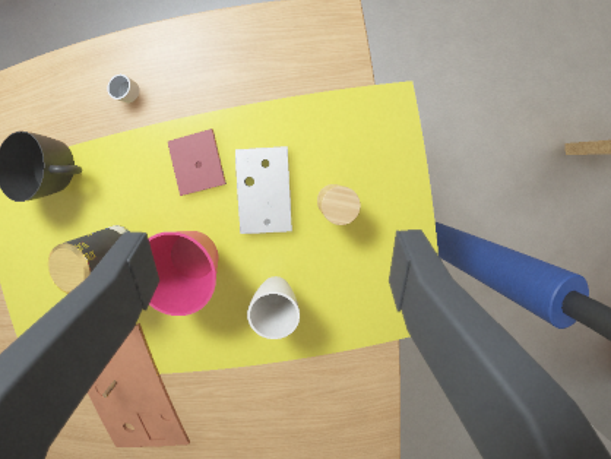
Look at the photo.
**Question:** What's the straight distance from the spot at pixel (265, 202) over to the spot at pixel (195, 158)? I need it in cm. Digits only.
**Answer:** 10.0

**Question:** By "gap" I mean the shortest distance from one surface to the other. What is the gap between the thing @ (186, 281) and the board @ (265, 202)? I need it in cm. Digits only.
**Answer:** 3.5

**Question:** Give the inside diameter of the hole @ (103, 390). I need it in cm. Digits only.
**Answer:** 2.7

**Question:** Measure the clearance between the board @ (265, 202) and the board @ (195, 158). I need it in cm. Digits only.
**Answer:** 1.5

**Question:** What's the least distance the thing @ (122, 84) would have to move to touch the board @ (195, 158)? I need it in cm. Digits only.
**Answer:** 7.4

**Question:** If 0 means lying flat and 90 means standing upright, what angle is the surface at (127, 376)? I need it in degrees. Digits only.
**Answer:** 0

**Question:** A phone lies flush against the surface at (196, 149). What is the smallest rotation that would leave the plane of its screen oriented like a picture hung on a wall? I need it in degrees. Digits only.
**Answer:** 90

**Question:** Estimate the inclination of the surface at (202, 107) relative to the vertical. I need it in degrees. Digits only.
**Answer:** 89

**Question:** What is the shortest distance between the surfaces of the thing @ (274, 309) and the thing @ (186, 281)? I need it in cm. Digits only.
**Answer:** 4.0

